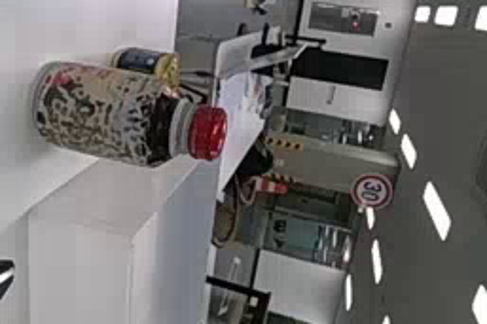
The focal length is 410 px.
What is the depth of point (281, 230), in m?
10.242
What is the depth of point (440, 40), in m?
6.527
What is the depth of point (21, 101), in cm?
27.3
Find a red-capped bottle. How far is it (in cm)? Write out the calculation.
Pixel: (110, 114)
Opposite edges: (34, 98), (224, 136)
Apparent size = √((224 − 34)² + (136 − 98)²) = 194 px
Real size ≈ 13.2 cm
Distance from the camera = focal length × real size ÷ apparent size = 410 × 13.2 ÷ 194 = 27.9 cm
